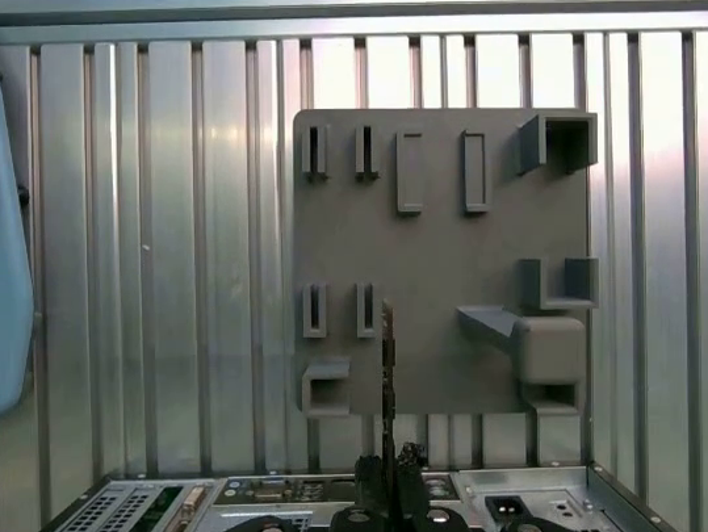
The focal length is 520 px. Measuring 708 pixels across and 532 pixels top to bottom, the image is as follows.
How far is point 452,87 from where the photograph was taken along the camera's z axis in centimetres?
37.4

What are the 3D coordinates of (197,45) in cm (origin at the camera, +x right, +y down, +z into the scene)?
(-11.4, -16.2, 37.8)

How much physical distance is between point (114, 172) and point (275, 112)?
0.406 ft

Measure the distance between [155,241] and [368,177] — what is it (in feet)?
0.524

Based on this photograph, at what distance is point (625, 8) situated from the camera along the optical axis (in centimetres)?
37.6

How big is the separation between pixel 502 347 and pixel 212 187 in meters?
0.230

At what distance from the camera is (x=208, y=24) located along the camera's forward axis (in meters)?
0.374

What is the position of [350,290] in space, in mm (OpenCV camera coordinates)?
(-3, 18, 370)

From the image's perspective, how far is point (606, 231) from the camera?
1.227 ft

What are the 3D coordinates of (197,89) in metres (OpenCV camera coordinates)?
(-0.113, -0.128, 0.376)

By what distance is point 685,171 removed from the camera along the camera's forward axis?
37.4 centimetres

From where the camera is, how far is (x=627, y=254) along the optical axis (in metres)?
0.374

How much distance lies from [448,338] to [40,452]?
1.011ft

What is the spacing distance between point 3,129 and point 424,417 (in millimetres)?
351

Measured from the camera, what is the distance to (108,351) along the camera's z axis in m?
0.376

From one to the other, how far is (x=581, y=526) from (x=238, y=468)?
0.230m

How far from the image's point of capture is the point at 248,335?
37.5 cm

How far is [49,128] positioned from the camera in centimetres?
37.3
